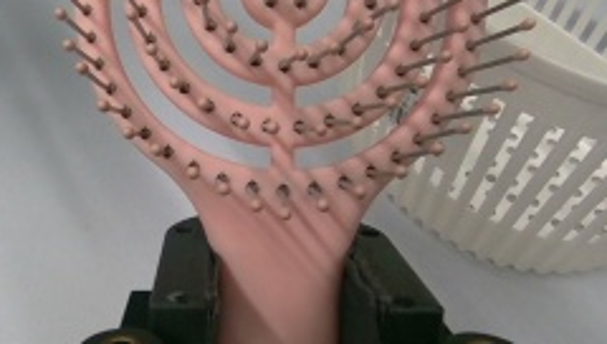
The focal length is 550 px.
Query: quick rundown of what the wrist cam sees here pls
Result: A pink hairbrush with ball-tipped bristles sits between two black gripper fingers, bristles facing the camera. Behind it on the right is a white plastic basket with holes in its side. The background is a plain pale grey surface.
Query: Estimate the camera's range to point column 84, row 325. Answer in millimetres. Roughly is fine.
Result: 200 mm
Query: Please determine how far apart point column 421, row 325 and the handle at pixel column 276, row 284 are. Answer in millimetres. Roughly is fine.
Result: 20 mm
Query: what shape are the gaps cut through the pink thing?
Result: Curved, concentric arcs
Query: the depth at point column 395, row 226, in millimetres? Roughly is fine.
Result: 235 mm
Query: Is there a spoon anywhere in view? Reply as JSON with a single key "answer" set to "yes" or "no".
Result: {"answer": "no"}
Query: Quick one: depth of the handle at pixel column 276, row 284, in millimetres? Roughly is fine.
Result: 79 mm
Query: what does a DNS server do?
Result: It translates domain names into IP addresses so computers can find each other.
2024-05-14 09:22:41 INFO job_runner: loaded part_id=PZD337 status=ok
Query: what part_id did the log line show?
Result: The part_id in the log is PZD337.
